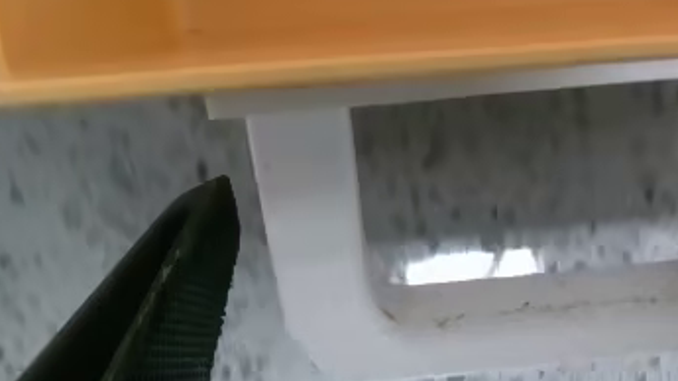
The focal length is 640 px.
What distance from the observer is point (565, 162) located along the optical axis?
0.429ft

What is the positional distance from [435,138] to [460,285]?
0.031m

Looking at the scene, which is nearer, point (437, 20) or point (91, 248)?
point (437, 20)

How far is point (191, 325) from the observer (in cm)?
9.5

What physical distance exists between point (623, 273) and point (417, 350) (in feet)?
0.145

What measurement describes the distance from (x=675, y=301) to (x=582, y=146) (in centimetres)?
3.7

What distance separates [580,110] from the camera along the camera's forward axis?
0.127 metres

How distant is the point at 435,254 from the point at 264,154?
47 mm

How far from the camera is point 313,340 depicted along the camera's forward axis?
0.404 feet

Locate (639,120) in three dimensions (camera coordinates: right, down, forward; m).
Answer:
(0.064, -0.015, 0.128)

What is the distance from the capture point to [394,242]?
0.137 metres

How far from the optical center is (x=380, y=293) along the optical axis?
0.127 meters

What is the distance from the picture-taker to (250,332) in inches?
5.72

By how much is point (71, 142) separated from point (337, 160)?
0.189ft

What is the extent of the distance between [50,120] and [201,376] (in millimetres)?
64

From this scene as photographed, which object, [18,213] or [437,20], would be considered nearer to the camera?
[437,20]

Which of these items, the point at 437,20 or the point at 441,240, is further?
the point at 441,240

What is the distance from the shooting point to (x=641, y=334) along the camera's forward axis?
0.378 feet

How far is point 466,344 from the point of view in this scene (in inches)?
4.78

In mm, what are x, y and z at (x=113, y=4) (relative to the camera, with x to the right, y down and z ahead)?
(-34, -28, 104)

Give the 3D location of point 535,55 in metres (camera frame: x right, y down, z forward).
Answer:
(0.023, -0.016, 0.073)
